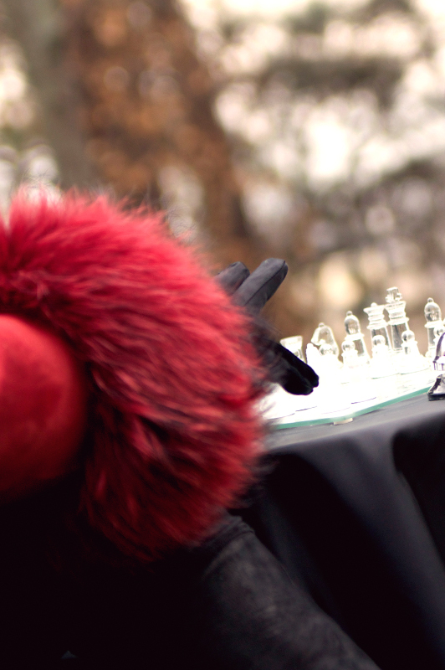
1. How far from the camera would you say the black leather glove is?
30.6 inches
2. Give me the depth of the clear chess piece seen at x=396, y=317.
39.7 inches
3. depth from camera for the spot at x=69, y=514
24.8 inches
4. Guess how far the spot at x=171, y=344 is from the lens.
24.4 inches
